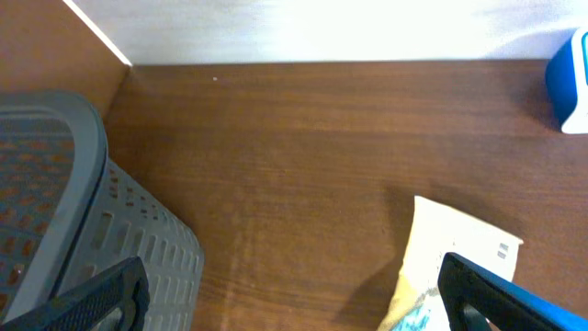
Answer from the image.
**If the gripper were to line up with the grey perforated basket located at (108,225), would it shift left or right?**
Left.

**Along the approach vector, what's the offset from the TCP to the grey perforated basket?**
10.8 centimetres.

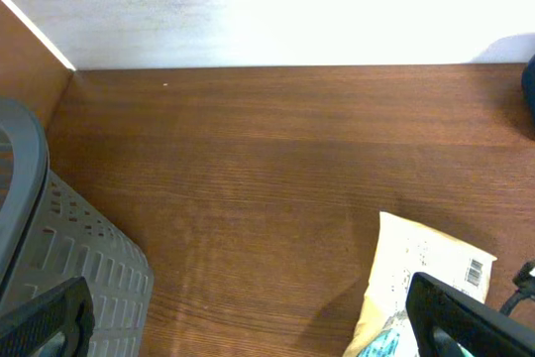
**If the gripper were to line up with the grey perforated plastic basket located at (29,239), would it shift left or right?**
Left.

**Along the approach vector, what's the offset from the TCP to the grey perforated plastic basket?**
7.7 centimetres.

